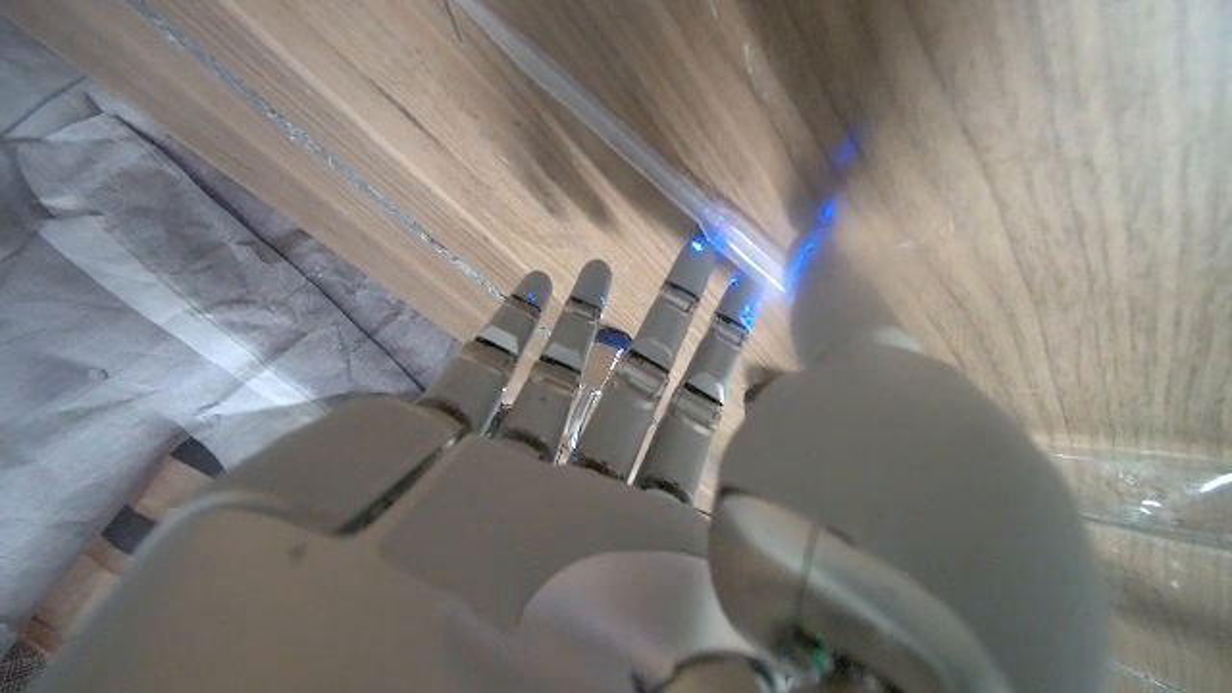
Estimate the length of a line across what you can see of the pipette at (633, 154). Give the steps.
Physical size ≈ 12.1 cm
Opposite edges: (487, 34), (783, 277)
Apparent size = √((783 − 487)² + (277 − 34)²) = 383 px
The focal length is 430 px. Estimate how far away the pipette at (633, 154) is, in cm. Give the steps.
Depth = focal length × physical size ÷ apparent size = 430 × 12.1 ÷ 383 = 13.6 cm
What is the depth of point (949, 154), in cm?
10.0
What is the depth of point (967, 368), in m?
0.156
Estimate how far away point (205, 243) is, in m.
0.430
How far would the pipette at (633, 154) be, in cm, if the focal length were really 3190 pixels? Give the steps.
Depth = focal length × physical size ÷ apparent size = 3190 × 12.1 ÷ 383 = 100.8 cm
